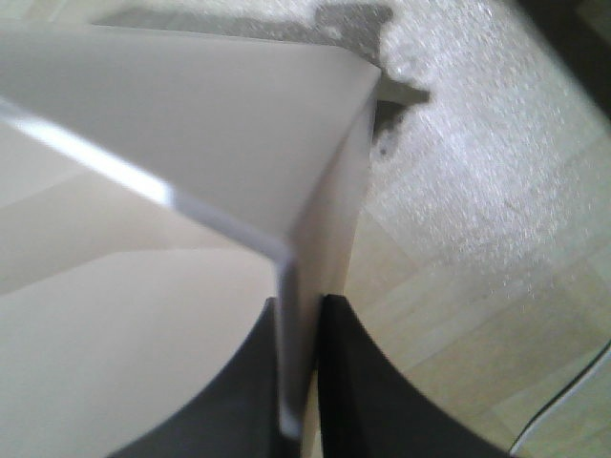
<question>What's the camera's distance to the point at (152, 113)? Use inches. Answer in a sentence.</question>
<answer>The estimated depth of the point at (152, 113) from the camera is 3.8 inches.</answer>
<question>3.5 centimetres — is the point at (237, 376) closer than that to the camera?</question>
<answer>No.</answer>
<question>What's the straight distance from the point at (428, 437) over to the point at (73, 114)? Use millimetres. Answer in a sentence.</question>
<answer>The real-world distance between the point at (428, 437) and the point at (73, 114) is approximately 77 millimetres.</answer>
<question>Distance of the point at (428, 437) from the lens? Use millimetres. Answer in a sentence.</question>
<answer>The camera is separated from the point at (428, 437) by 62 millimetres.</answer>
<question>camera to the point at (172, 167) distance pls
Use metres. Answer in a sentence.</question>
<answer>Seen from the camera, the point at (172, 167) lies at a depth of 0.080 metres.</answer>
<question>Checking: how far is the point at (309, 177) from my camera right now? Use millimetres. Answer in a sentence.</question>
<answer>Seen from the camera, the point at (309, 177) lies at a depth of 90 millimetres.</answer>
